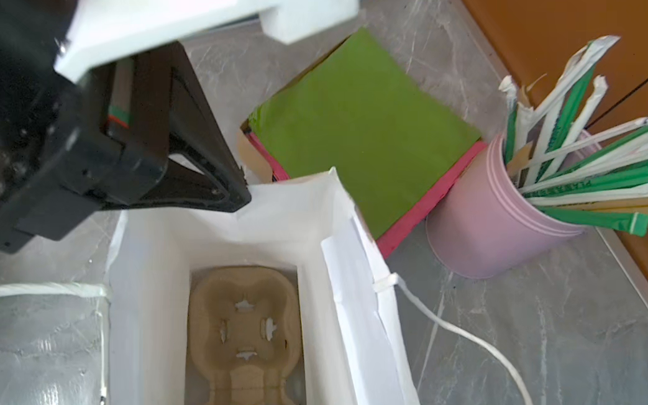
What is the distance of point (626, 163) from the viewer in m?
0.371

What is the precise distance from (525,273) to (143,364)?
46.1cm

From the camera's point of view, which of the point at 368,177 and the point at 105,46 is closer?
the point at 105,46

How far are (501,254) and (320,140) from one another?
0.725 ft

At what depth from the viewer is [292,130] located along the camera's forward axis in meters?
0.490

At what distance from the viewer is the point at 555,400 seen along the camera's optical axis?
0.473 metres

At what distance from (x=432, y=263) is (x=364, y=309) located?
0.299m

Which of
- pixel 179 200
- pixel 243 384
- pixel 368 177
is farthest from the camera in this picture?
pixel 368 177

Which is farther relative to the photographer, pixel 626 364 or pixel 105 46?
pixel 626 364

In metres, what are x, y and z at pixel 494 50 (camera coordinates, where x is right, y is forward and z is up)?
(0.261, 0.701, 0.222)

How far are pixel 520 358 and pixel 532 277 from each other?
0.092 meters

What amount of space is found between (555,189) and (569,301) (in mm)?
173

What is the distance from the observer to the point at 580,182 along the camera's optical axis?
39.5 cm

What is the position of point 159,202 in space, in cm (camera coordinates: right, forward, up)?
(-7.7, 18.6, 0.0)

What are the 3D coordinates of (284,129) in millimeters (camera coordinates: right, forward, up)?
(-50, 486, 79)

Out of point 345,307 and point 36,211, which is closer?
point 36,211

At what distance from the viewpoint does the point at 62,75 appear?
0.120 m

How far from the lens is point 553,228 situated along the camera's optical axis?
15.05 inches

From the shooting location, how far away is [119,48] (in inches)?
4.66

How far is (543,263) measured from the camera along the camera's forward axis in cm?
53.7

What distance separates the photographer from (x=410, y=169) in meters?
0.490

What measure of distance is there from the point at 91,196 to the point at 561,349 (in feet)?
1.722

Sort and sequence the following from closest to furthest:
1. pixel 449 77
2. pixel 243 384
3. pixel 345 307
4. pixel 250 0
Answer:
1. pixel 250 0
2. pixel 345 307
3. pixel 243 384
4. pixel 449 77
